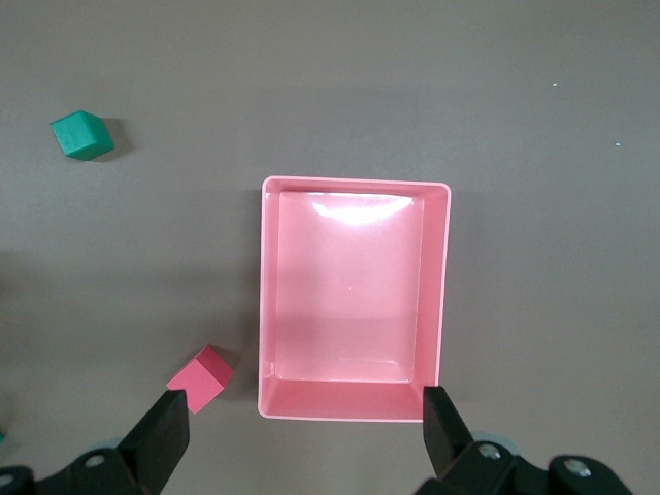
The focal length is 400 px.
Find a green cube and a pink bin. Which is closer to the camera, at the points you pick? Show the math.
Green cube: pixel (80, 133), depth ~ 54.0 cm
Pink bin: pixel (354, 250), depth ~ 61.1 cm
Comparison: 54.0 < 61.1
Answer: green cube
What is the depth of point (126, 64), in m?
0.58
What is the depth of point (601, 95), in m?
0.59
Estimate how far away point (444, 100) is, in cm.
59.3
